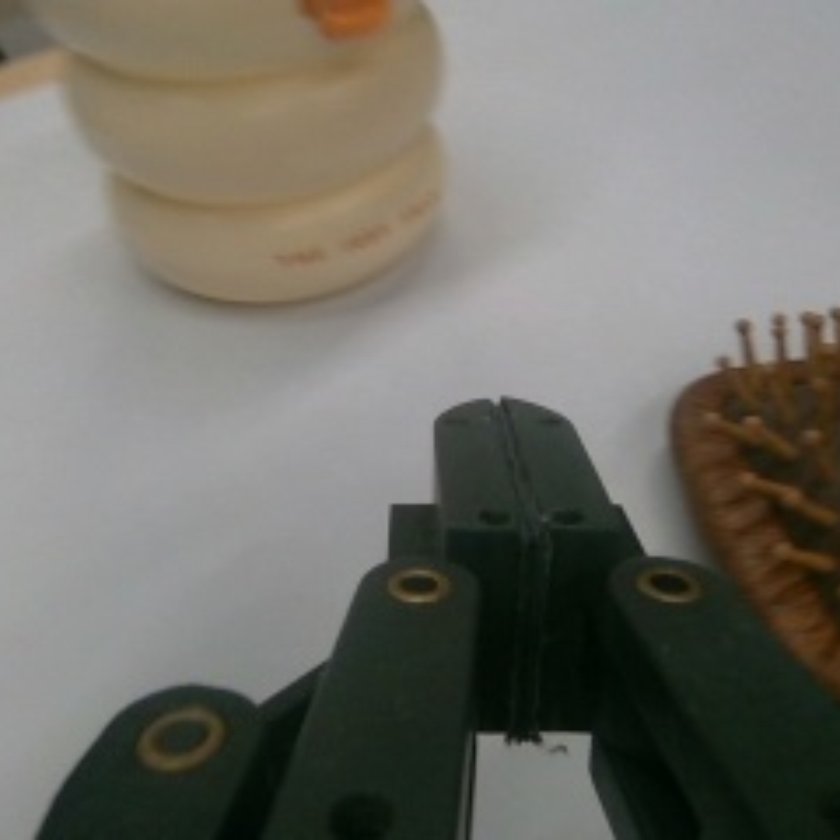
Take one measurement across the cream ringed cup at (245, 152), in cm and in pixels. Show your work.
True size ≈ 9.4 cm
Opposite edges: (96, 152), (442, 152)
Size in the image = 442 - 96 = 346 px
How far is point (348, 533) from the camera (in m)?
0.17
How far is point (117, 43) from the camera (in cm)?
16.4
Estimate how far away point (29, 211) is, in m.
0.26
